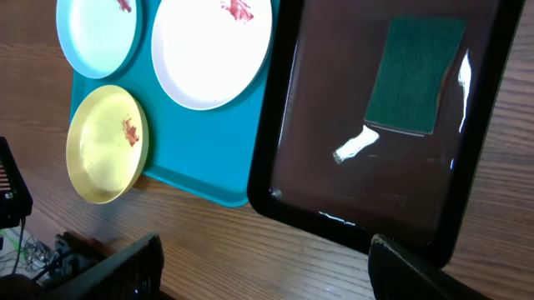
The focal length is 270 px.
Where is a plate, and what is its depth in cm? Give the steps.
Location: (108, 130)
Edge pixels: (95, 203), (119, 87)
Size in pixels = sqrt((119 - 95)^2 + (203 - 87)^2) = 118 px
True size: about 18.7 cm
Depth = focal length * true size / size in pixels = 270 * 18.7 / 118 = 42.8 cm
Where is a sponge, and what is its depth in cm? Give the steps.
Location: (423, 41)
Edge pixels: (399, 130), (430, 18)
Size in pixels = sqrt((430 - 399)^2 + (130 - 18)^2) = 116 px
True size: about 9.2 cm
Depth = focal length * true size / size in pixels = 270 * 9.2 / 116 = 21.4 cm
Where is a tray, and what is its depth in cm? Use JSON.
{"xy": [198, 159], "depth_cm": 36.8}
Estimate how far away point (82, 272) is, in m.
0.45
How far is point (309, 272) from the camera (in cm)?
30.1
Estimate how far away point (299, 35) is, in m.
0.29
